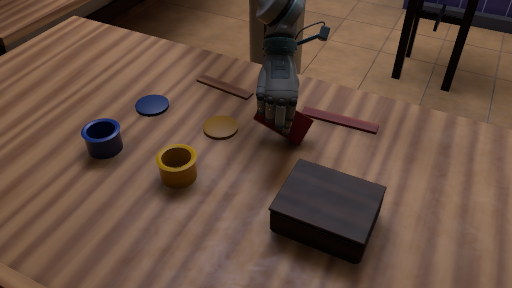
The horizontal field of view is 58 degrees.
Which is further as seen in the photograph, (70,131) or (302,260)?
(70,131)

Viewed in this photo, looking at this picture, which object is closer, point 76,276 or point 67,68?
point 76,276

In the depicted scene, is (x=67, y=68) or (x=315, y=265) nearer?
(x=315, y=265)

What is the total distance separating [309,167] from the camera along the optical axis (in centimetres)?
81.1

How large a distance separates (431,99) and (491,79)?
1.390ft

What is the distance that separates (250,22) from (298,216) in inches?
44.53

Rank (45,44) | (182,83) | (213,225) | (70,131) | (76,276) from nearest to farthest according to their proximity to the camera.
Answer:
(76,276)
(213,225)
(70,131)
(182,83)
(45,44)

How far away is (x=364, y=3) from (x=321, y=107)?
2439mm

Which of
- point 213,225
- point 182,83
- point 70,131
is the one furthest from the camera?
point 182,83

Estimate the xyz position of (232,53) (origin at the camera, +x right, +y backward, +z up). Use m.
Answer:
(-0.138, -2.703, 0.532)

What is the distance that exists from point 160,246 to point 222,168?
8.16 inches

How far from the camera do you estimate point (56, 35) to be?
131.3 cm

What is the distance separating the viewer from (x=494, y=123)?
220.2 centimetres

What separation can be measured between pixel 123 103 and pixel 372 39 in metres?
2.12

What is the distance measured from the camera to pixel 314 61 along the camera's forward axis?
2.63m

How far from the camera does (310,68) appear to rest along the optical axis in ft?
8.46

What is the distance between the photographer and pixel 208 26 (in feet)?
9.72

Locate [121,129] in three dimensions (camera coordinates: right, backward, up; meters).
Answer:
(-0.290, -0.990, 0.031)

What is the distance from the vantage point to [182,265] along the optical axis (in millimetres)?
731

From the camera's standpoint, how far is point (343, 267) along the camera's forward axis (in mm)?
728

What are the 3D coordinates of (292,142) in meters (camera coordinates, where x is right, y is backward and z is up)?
(0.075, -0.948, 0.003)

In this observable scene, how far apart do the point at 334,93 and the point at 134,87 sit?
48.2cm

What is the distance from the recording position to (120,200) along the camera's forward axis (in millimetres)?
835
